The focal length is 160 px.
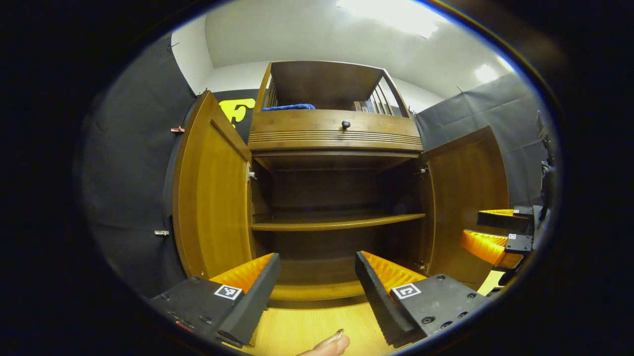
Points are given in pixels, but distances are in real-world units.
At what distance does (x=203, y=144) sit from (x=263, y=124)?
0.306m

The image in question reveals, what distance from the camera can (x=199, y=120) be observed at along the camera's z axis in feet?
0.448

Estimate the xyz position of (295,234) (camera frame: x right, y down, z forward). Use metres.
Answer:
(-0.096, 0.305, 0.745)

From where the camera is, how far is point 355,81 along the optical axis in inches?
27.30

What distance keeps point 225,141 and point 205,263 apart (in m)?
0.217

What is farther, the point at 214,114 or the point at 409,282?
the point at 214,114

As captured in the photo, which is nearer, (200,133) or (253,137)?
(200,133)

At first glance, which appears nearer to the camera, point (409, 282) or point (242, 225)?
point (409, 282)

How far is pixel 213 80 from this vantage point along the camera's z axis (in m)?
1.033

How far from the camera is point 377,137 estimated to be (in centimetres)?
43.4

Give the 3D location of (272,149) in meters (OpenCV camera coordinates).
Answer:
(-0.116, -0.096, 0.418)

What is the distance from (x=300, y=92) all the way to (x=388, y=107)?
51.2 centimetres

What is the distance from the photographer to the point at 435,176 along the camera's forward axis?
0.371m

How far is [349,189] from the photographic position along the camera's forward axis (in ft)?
2.540

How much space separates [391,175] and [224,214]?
2.193 feet

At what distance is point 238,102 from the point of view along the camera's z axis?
91.6cm

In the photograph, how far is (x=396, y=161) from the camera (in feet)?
1.673

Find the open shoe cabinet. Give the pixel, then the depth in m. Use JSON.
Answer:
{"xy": [335, 148], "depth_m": 0.432}
